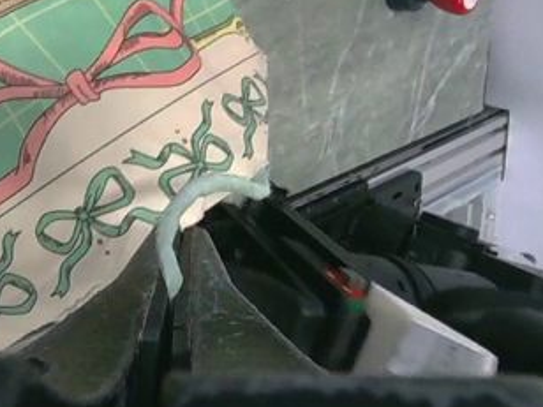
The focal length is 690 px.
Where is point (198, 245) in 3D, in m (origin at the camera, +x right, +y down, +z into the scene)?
(-0.014, 0.008, 0.135)

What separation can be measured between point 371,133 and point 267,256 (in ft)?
1.401

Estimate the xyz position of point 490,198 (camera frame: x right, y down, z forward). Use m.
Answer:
(0.277, -0.008, 0.905)

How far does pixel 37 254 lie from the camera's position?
178mm

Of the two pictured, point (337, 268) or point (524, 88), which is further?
point (524, 88)

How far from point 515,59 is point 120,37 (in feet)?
2.422

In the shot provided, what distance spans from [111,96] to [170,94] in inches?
0.65

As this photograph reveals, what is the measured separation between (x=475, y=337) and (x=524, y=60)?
2.071 feet

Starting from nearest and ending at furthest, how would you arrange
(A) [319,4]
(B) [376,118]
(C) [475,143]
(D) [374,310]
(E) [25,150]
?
(E) [25,150], (D) [374,310], (A) [319,4], (B) [376,118], (C) [475,143]

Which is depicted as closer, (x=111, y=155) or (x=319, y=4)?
(x=111, y=155)

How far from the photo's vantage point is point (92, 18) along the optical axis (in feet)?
0.604

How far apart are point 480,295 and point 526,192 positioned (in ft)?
2.096

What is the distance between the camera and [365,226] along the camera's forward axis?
26.73 inches

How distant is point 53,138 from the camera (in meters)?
0.178

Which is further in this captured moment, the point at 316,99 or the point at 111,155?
the point at 316,99

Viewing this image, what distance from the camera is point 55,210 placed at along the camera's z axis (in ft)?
0.585

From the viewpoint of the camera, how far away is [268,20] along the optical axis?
0.536 meters

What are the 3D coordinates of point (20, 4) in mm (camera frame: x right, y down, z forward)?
(-67, -53, 176)

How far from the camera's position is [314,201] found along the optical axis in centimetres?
64.2

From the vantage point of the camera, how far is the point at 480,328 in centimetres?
28.1

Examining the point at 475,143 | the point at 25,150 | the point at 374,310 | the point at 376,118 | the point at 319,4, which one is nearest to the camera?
the point at 25,150

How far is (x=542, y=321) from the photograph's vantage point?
27.6 centimetres

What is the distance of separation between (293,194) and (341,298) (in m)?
0.379
